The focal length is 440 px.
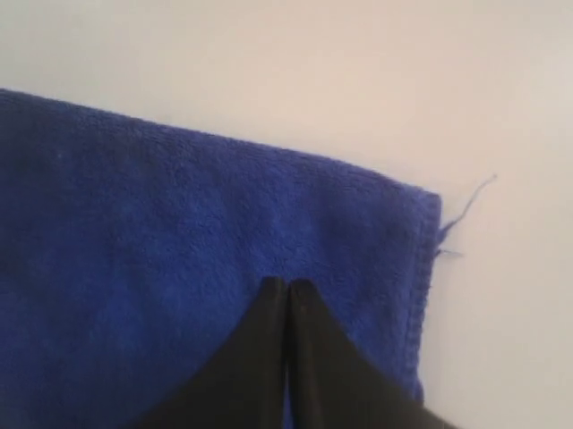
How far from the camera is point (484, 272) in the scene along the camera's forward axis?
0.159m

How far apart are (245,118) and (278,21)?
0.136 ft

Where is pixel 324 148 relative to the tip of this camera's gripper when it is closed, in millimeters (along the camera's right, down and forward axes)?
(15, -49, 49)

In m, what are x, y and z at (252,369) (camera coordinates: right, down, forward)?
(-0.006, 0.029, 0.074)

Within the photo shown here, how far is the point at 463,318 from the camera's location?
0.517ft

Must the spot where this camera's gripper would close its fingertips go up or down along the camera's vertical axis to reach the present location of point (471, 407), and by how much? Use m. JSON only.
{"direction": "down", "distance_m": 0.042}

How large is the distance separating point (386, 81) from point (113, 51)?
111 millimetres

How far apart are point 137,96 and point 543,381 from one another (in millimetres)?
183

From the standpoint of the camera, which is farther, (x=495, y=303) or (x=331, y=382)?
(x=495, y=303)

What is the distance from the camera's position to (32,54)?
18.4cm

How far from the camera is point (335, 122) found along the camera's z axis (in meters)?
0.170

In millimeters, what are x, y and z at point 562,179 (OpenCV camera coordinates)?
(100, -5, 161)

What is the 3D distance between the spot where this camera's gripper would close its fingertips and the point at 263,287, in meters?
0.015

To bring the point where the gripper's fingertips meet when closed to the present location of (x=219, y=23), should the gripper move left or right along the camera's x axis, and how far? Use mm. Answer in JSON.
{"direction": "left", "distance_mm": 26}

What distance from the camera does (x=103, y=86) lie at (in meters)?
0.180

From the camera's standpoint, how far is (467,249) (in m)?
0.160

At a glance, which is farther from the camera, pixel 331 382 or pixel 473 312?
pixel 473 312

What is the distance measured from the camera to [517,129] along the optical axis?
0.540 ft

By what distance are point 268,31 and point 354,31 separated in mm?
34

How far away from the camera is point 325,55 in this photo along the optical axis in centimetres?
17.4

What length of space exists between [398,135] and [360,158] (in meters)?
0.017

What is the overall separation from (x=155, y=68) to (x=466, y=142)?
125mm

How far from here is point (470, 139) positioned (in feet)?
0.542

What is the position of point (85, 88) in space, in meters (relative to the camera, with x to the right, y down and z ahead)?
(-0.081, -0.043, 0.180)

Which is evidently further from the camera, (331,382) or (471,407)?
(471,407)
